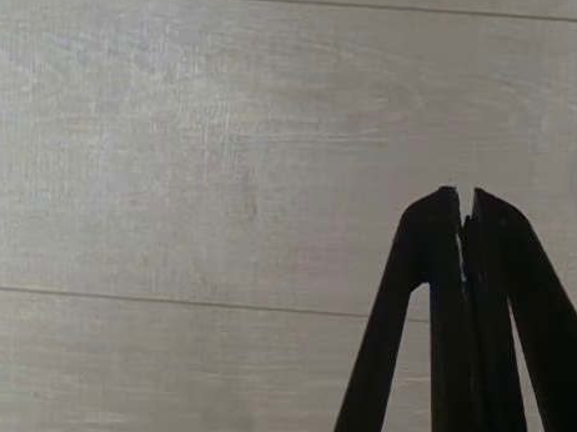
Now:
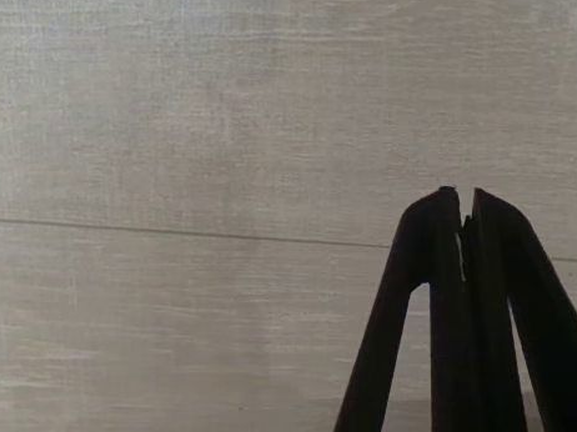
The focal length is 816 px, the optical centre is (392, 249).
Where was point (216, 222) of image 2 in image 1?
[245, 295]
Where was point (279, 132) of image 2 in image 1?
[302, 217]
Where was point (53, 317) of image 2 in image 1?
[95, 382]
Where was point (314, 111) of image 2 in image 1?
[332, 199]
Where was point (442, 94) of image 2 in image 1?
[439, 185]
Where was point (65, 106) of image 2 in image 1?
[125, 194]
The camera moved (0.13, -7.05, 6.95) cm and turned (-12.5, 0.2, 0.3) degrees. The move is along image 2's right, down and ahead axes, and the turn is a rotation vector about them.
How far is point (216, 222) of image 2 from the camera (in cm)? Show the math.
In image 1: (245, 295)
Lens distortion: small
Without the rotation = (245, 295) rotated by (12.5, -0.2, -0.3) degrees = (240, 117)
Shift in y = 117 - 222 = -105 px
Pixels from centre = 117 - 249 = -132 px
Depth = (focal length · move down - pixels from centre · move ahead) / shift = (816 · (-7.05) - (-132) · 6.95) / (-105) = (-5752.8 - (-917.4)) / (-105) = -4835.4 / (-105) = 46.1 cm
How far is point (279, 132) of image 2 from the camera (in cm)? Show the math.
In image 1: (302, 217)
Lens distortion: small
Without the rotation = (302, 217) rotated by (12.5, -0.2, -0.3) degrees = (295, 35)
Shift in y = 35 - 132 = -97 px
Pixels from centre = 35 - 249 = -214 px
Depth = (focal length · move down - pixels from centre · move ahead) / shift = (816 · (-7.05) - (-214) · 6.95) / (-97) = (-5752.8 - (-1487.3)) / (-97) = -4265.5 / (-97) = 44.0 cm
